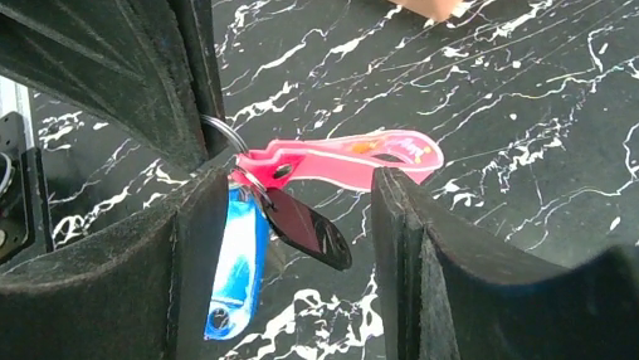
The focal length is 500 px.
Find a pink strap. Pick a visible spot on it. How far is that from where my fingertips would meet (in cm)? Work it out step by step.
Where the fingertips would meet: pixel (298, 173), depth ≈ 14.9 cm
Pink strap: pixel (345, 163), depth ≈ 18.0 cm
Ahead = object depth - fingertip depth = 18.0 - 14.9 = 3.1 cm
Right of the fingertips ≈ 1.5 cm
Down from the fingertips ≈ 0.0 cm
Total distance = √(ahead² + right² + down²) = √(3.1² + 1.5² + 0.0²) = 3.4 cm
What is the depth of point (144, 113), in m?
0.144
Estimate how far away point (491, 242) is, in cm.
8.6
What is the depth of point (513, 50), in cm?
41.0
